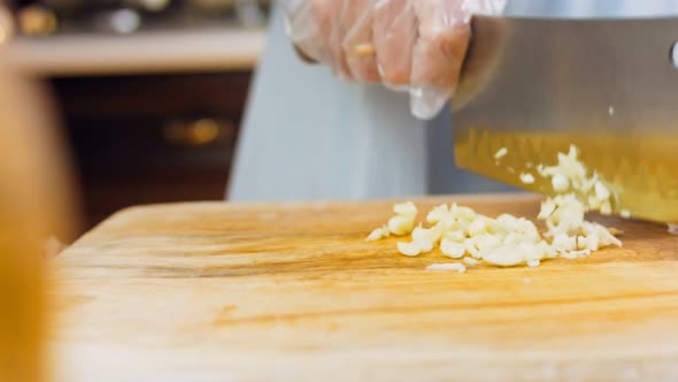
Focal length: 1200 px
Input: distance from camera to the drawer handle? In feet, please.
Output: around 5.5 feet
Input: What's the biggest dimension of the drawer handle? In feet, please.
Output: around 0.3 feet
